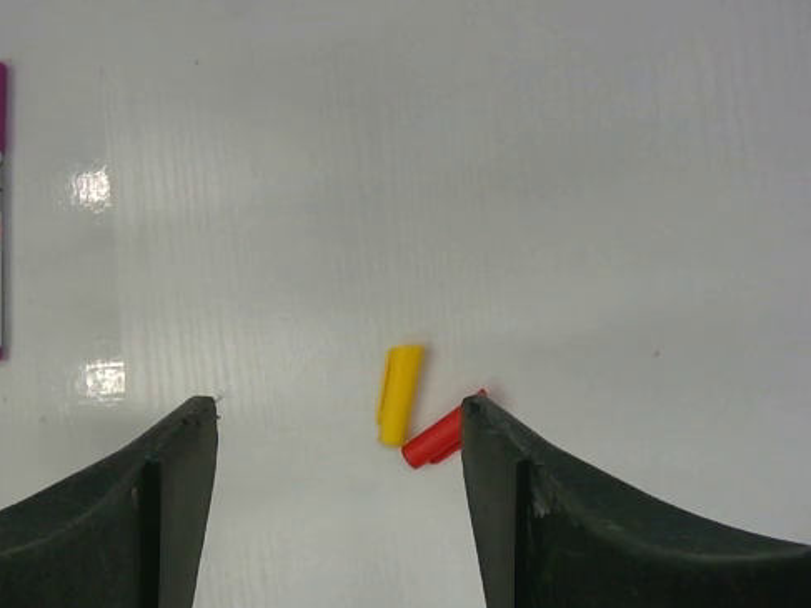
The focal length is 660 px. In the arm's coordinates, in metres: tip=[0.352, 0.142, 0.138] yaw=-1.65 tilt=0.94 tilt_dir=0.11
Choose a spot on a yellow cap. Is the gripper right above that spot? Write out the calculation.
Yellow cap: pixel (403, 357)
Where the gripper would land: (412, 386)
Error right in the picture ≈ -0.003 m
Error up in the picture ≈ 0.011 m
Picture right, in the arm's axes = (cos(yaw), sin(yaw)) = (cos(-1.65), sin(-1.65)) = (-0.079, -0.997)
Picture up, in the arm's axes = (-sin(yaw), cos(yaw)) = (0.997, -0.079)
Move = error right × picture right + error up × picture up = -0.003 × (-0.079, -0.997) + 0.011 × (0.997, -0.079) = (0.011, 0.002) m
Target = tip + move = (0.352, 0.142) + (0.011, 0.002) = (0.363, 0.144) m
Length of the move = √(0.011² + 0.002²) = 0.011 m
Lined up (within 0.02 m)? 0.011 < 0.02, so yes
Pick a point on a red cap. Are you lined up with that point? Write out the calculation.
Red cap: pixel (437, 443)
Where the gripper would land: (412, 386)
Error right in the picture ≈ 0.010 m
Error up in the picture ≈ -0.023 m
Picture right, in the arm's axes = (cos(yaw), sin(yaw)) = (cos(-1.65), sin(-1.65)) = (-0.079, -0.997)
Picture up, in the arm's axes = (-sin(yaw), cos(yaw)) = (0.997, -0.079)
Move = error right × picture right + error up × picture up = 0.010 × (-0.079, -0.997) + (-0.023) × (0.997, -0.079) = (-0.024, -0.008) m
Target = tip + move = (0.352, 0.142) + (-0.024, -0.008) = (0.328, 0.134) m
Length of the move = √((-0.024)² + (-0.008)²) = 0.025 m
Lined up (within 0.02 m)? 0.025 ≥ 0.02, so no
